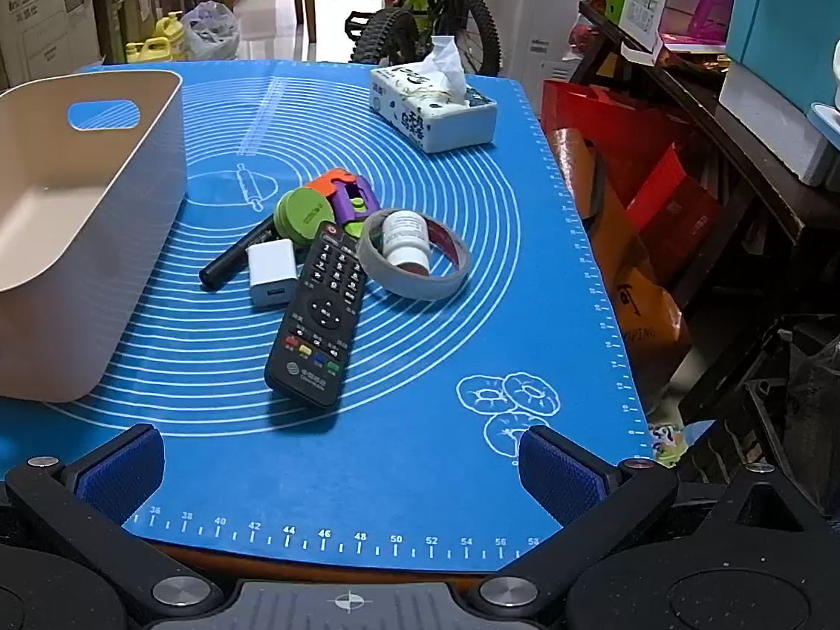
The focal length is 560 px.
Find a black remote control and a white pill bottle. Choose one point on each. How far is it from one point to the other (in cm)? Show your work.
Black remote control: at (313, 345), depth: about 35.2 cm
White pill bottle: at (403, 232), depth: about 42.2 cm
Difference across the image: about 10.4 cm
Depth difference = 42.2 - 35.2 = 7.0 cm
Distance = sqrt(difference across the image^2 + depth difference^2) = sqrt(10.4^2 + 7.0^2) = 12.5 cm
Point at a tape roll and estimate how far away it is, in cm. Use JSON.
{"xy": [411, 285], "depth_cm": 40.4}
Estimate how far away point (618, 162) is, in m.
1.109
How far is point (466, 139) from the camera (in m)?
0.582
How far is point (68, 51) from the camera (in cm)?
113.2
